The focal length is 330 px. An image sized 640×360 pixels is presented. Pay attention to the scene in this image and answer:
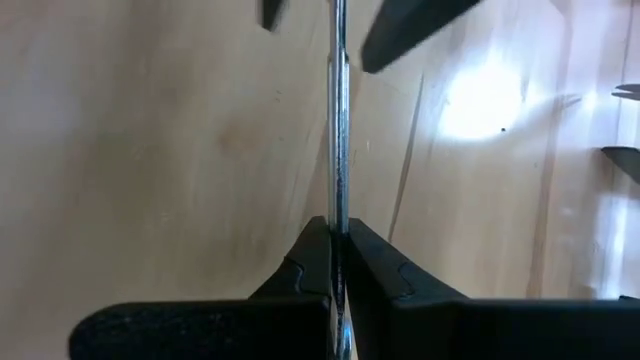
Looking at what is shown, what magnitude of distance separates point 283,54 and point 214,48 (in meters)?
0.024

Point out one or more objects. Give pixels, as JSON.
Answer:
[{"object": "silver wrench", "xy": [338, 130]}]

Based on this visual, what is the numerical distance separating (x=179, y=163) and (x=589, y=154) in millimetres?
289

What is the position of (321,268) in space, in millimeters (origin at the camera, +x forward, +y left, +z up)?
(70, -1, -20)

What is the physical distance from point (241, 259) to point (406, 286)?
0.212 feet

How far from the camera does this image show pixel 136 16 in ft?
0.307

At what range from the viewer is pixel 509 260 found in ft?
0.632

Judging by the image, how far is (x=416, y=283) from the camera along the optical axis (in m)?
0.064

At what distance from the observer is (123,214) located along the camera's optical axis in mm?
93

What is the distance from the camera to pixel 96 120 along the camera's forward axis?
0.089 meters

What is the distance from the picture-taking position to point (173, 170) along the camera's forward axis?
0.099 m

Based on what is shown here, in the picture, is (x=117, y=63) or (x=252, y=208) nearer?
(x=117, y=63)

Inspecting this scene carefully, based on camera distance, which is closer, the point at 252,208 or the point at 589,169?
the point at 252,208

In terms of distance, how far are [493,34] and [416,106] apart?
7.7 cm

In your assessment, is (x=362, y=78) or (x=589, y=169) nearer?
(x=362, y=78)

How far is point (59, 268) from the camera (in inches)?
3.36

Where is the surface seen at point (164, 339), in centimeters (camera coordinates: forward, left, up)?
(3.5, 1.7, -1.8)

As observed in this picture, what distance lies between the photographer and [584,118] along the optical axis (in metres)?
0.241
